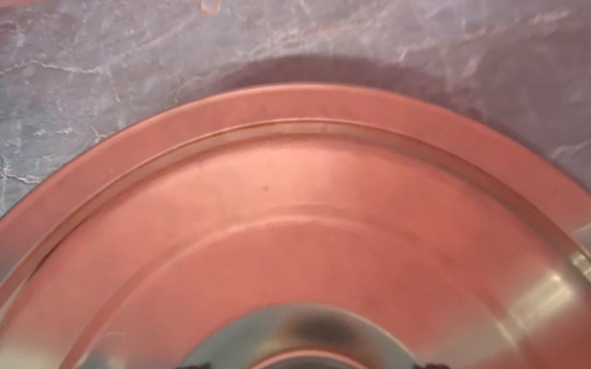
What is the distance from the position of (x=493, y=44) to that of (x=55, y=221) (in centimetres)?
20.9

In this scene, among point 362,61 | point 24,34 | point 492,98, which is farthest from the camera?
point 24,34

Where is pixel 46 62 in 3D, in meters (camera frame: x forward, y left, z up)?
(0.259, 0.168, 0.077)

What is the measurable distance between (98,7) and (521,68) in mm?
259

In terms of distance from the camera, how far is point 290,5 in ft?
0.69

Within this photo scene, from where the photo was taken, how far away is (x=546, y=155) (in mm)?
152

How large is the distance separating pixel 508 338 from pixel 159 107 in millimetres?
198

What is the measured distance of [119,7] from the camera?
252mm

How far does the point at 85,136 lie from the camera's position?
0.759 ft

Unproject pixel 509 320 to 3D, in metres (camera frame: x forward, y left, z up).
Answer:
(0.131, -0.074, -0.044)

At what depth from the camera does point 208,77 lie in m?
0.21

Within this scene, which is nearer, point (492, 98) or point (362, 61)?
point (492, 98)

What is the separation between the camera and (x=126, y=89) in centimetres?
23.1

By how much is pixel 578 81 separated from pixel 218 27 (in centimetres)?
18.2

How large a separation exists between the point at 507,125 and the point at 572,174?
0.03 metres

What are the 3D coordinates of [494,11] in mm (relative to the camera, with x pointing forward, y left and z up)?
(173, -93, 76)

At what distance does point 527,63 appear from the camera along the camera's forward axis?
6.42 inches

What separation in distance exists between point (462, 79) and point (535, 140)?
3.9 cm

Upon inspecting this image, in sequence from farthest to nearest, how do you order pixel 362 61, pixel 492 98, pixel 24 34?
1. pixel 24 34
2. pixel 362 61
3. pixel 492 98

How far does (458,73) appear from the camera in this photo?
0.562 ft

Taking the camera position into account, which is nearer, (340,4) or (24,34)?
(340,4)

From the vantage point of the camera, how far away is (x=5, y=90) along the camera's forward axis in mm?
265
